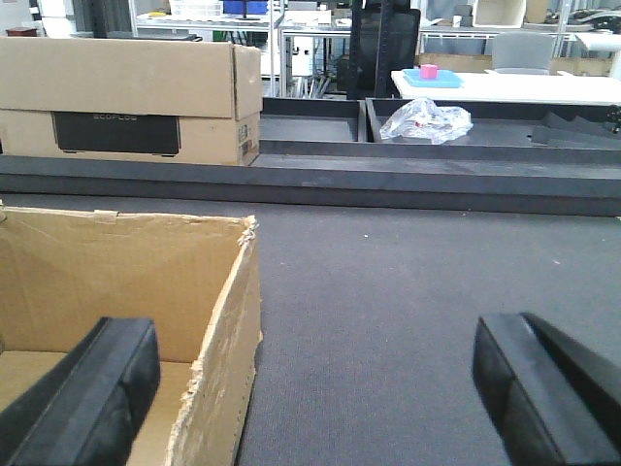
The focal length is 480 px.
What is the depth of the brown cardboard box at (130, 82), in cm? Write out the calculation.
True size ~ 21.7 cm
Edges: (128, 160), (132, 40)
Size in the image = sqrt((132 - 128)**2 + (160 - 40)**2) = 120 px
Distance from the camera = focal length * true size / size in the image = 480 * 21.7 / 120 = 86.8 cm
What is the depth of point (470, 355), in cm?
56.4
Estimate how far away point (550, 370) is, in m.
0.09
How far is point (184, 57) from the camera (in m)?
0.83
